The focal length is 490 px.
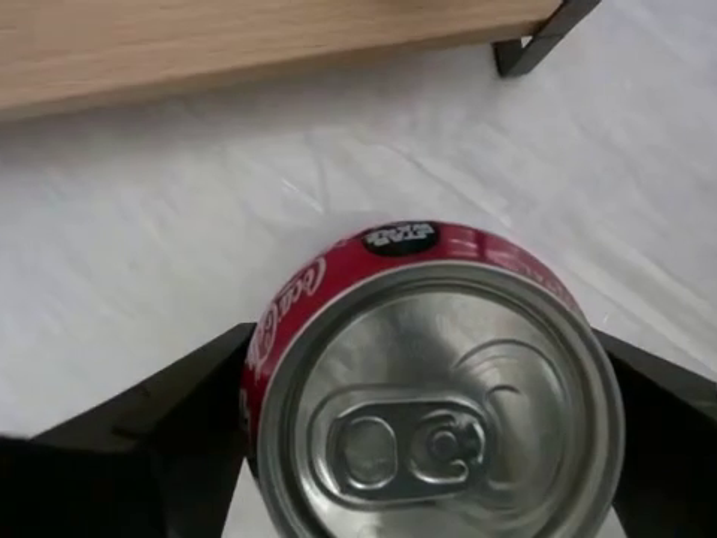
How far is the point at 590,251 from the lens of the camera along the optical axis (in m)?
0.194

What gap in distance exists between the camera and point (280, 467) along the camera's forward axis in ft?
0.239

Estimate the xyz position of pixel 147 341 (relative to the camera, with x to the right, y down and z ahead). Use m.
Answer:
(-0.085, 0.029, 0.197)

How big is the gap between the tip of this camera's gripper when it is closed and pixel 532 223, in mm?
108

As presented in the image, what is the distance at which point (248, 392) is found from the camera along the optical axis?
82 millimetres

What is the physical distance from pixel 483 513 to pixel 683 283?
0.553 feet

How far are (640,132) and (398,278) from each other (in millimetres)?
169

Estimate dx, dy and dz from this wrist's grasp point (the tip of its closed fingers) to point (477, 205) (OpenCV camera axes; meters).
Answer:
(0.034, -0.044, 0.084)

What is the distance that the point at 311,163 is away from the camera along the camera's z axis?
0.193 m

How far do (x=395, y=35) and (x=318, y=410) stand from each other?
0.119 m

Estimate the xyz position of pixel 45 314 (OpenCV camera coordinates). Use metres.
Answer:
(-0.125, 0.018, 0.197)

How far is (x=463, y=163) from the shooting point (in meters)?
0.192

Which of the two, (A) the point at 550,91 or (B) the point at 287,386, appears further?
(A) the point at 550,91

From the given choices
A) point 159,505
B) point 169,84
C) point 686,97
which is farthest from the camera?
point 686,97

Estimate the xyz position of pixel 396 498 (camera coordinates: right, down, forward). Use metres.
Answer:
(0.006, 0.035, 0.074)

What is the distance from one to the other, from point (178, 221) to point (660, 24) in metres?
0.208

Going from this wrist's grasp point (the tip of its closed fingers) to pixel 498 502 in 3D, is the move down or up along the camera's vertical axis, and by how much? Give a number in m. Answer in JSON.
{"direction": "down", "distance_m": 0.018}

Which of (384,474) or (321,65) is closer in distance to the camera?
(384,474)

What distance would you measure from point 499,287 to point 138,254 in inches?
6.44

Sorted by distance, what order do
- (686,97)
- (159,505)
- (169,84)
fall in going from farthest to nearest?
(686,97) > (169,84) > (159,505)

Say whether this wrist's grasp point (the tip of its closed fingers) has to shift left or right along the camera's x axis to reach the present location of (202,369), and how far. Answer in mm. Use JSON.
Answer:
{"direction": "left", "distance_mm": 40}

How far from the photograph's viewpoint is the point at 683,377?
75 mm

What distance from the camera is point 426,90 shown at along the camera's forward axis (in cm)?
19.1

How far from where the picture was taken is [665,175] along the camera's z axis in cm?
19.2

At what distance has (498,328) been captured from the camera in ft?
0.241

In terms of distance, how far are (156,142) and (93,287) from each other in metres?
0.063
